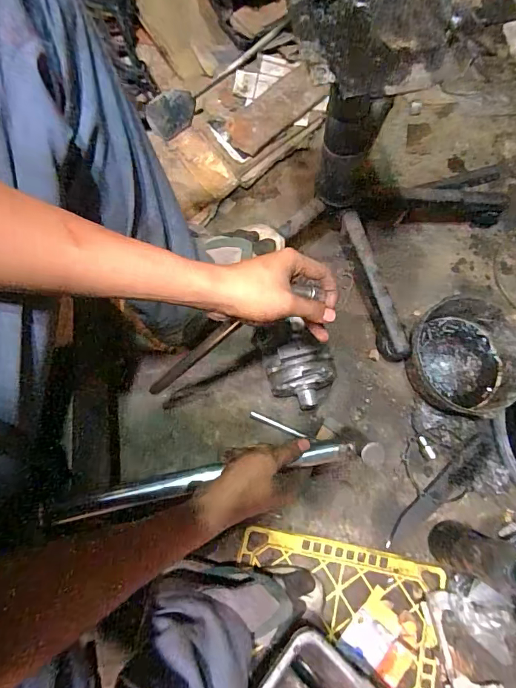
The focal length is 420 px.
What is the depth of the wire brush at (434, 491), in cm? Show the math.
Edges: (489, 431), (386, 549)
Physical span across the line of sight ≈ 25.6 cm
Apparent span = √((489 − 386)² + (549 − 431)²) = 157 px
Depth = focal length × physical span ÷ apparent span = 420 × 25.6 ÷ 157 = 68.5 cm
